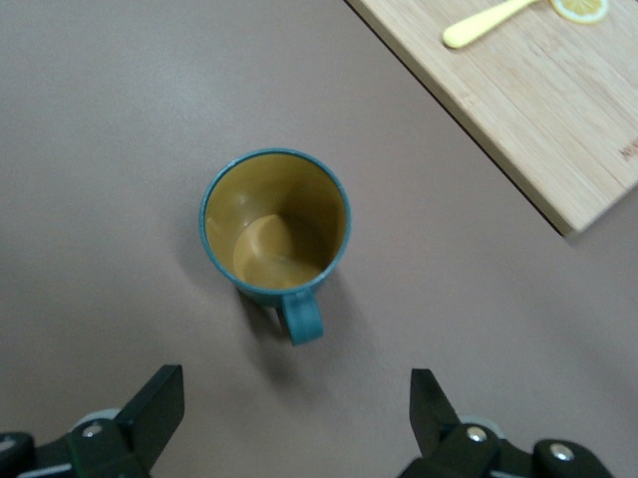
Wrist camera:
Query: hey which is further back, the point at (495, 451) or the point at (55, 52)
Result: the point at (55, 52)
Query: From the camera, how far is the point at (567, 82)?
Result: 35.2cm
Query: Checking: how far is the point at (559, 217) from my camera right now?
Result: 31.8cm
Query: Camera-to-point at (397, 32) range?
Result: 35.4cm
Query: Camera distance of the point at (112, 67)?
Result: 33.9cm
